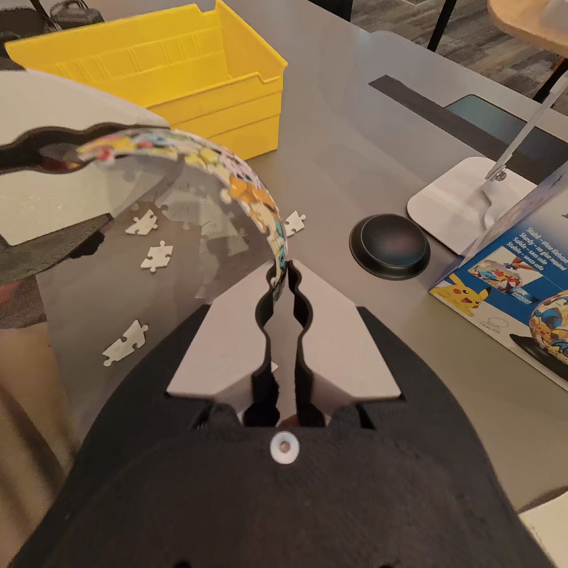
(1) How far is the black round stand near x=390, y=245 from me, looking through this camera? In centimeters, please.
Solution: About 26.4 cm.
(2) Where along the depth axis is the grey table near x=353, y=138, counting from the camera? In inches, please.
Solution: Looks like 14.3 in.
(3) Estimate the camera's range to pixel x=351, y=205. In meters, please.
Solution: It's about 0.307 m away.
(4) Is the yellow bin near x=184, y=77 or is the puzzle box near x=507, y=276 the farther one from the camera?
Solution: the yellow bin
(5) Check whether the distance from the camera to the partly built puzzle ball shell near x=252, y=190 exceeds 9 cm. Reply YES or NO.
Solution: YES.
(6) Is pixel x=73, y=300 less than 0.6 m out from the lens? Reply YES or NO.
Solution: YES.
